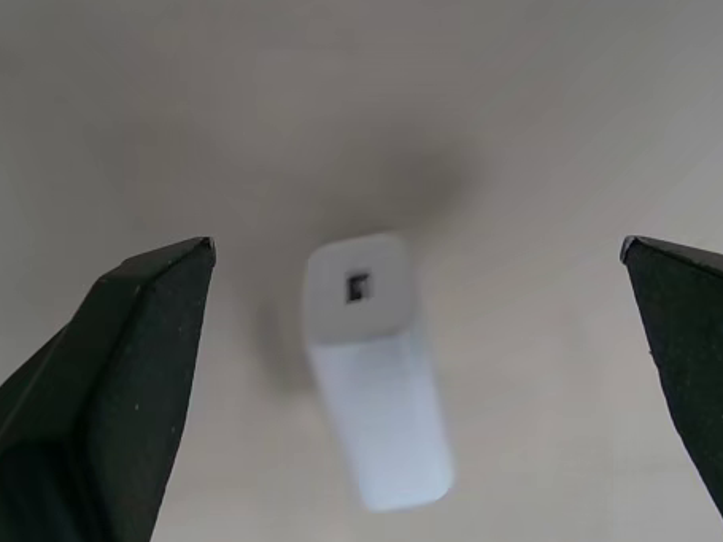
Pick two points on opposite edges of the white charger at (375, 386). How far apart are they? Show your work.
Physical span: about 6.1 cm
Edges: (346, 241), (401, 509)
Span in the image = sqrt((401 - 346)^2 + (509 - 241)^2) = 274 px
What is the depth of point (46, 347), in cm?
6.9
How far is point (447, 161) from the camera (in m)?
0.131
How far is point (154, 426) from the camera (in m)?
0.075
